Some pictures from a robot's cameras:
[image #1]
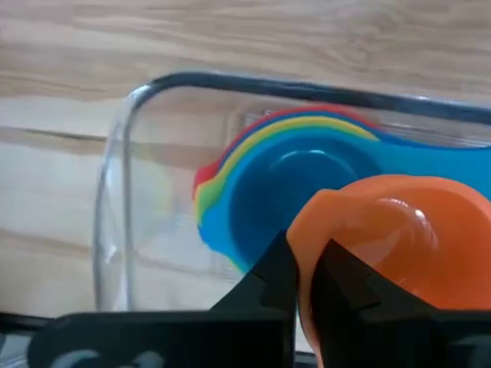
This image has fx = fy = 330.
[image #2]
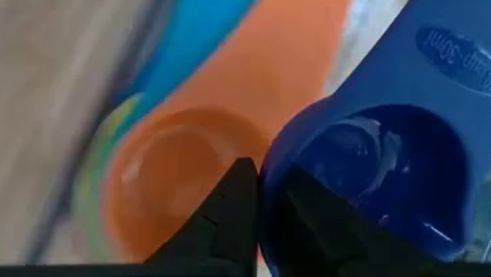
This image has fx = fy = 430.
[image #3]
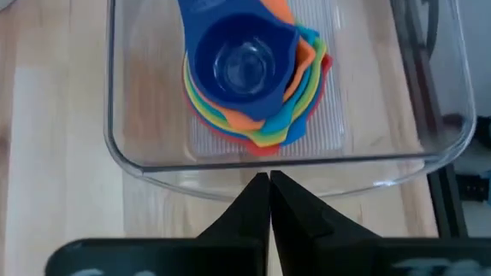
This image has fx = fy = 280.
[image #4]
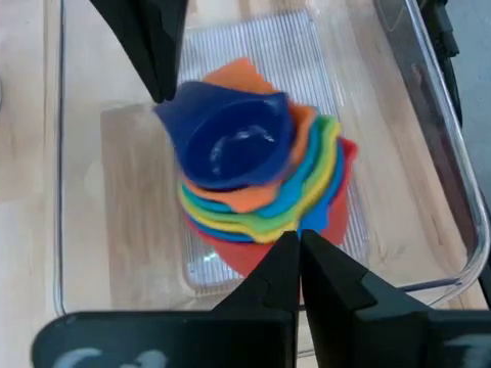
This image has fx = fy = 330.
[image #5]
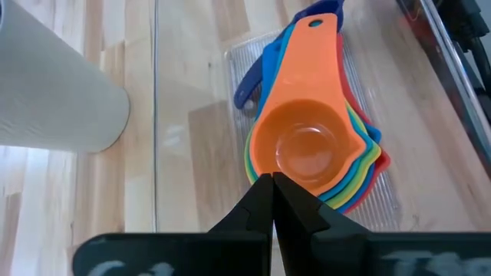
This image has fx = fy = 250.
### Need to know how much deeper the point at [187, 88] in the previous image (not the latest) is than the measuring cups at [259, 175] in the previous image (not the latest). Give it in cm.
3.6 centimetres

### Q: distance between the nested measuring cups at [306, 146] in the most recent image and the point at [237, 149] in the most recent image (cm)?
9.6 centimetres

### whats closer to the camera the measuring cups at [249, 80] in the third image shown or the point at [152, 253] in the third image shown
the point at [152, 253] in the third image shown

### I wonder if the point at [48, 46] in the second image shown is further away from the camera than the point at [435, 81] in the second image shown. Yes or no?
yes

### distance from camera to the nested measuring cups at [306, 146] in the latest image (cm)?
16.6 centimetres

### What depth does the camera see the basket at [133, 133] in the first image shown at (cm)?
20.2 centimetres

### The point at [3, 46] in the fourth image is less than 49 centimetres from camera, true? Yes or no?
yes

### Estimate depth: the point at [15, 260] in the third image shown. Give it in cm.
20.0 centimetres

